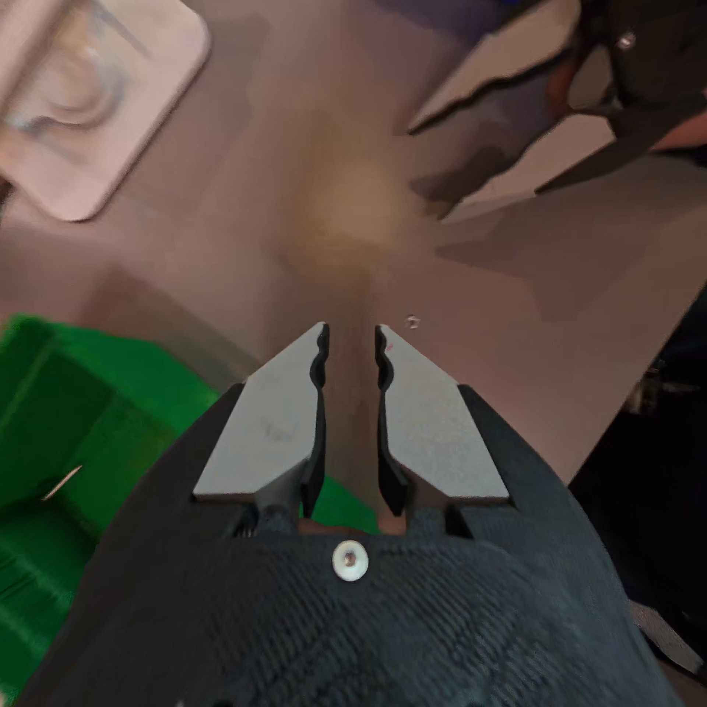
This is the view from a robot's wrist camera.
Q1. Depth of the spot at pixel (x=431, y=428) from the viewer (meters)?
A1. 0.079 meters

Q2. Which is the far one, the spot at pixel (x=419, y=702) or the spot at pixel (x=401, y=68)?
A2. The spot at pixel (x=401, y=68)

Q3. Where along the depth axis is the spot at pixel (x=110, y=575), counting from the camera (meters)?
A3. 0.051 meters

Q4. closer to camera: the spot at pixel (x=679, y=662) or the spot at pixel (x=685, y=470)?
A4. The spot at pixel (x=685, y=470)

